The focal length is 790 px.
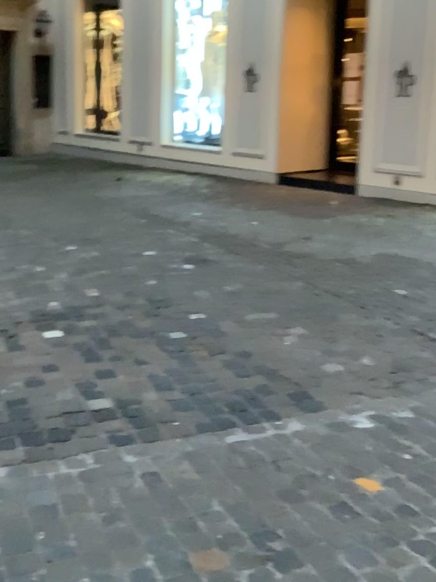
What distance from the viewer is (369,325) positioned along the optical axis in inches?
173

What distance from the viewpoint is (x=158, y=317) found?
4421 mm

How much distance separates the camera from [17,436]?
3011 millimetres

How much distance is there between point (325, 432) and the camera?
310 centimetres

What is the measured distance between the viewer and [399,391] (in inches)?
139

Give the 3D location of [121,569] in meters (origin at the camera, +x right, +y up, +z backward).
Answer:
(-0.26, -0.75, -2.21)

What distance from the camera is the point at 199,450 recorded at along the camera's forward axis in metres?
2.93

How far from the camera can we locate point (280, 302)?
4.73 m

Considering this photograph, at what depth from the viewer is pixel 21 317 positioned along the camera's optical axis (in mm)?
4352

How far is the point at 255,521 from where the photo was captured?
246cm

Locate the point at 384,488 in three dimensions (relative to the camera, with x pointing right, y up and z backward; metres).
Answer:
(0.55, -0.65, -2.67)

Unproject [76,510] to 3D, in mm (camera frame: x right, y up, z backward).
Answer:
(-435, -673, -2512)
